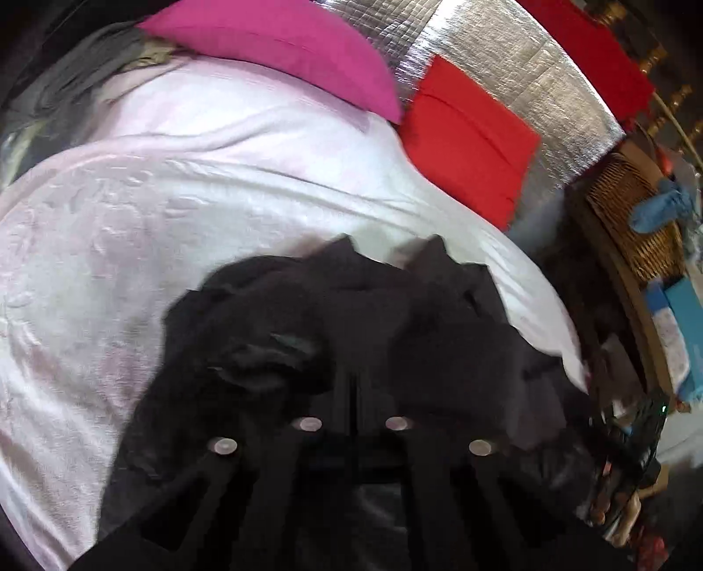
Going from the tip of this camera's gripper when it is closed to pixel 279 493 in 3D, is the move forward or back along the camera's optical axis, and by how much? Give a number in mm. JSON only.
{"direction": "back", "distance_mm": 83}

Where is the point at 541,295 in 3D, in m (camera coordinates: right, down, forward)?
(0.434, -0.013, 0.503)

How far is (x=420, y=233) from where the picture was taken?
0.344 metres

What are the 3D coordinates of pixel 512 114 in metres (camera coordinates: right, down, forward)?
(0.491, -0.561, 0.556)

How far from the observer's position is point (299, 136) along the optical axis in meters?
0.300

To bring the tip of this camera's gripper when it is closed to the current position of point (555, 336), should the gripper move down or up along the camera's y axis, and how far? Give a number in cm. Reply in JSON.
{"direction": "down", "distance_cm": 4.1}

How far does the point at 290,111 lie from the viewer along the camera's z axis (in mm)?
287

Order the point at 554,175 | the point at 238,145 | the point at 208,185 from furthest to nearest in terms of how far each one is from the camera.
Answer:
the point at 554,175
the point at 238,145
the point at 208,185

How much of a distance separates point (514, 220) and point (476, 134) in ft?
1.526

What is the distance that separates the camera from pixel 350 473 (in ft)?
0.214

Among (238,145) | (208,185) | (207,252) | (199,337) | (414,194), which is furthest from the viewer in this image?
(414,194)

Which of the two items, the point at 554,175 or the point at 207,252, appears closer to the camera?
the point at 207,252

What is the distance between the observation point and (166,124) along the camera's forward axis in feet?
0.773

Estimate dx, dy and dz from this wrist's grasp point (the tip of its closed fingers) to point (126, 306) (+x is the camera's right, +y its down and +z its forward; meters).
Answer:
(-0.153, -0.031, 0.008)

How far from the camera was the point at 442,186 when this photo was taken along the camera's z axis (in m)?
0.545

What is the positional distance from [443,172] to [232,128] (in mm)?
462

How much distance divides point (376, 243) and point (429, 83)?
1.955 ft

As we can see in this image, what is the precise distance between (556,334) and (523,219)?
0.604 meters

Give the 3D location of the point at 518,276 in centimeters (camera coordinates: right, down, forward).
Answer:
(34.1, -5.1, 47.0)

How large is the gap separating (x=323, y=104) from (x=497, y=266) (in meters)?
0.382

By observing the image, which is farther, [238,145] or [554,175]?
[554,175]

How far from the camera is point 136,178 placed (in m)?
0.187

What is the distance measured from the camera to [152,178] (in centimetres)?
19.7

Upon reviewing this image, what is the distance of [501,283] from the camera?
1.299 feet

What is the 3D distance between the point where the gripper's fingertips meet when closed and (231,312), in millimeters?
74

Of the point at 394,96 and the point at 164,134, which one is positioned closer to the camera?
the point at 164,134

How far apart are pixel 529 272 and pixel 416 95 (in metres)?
0.542
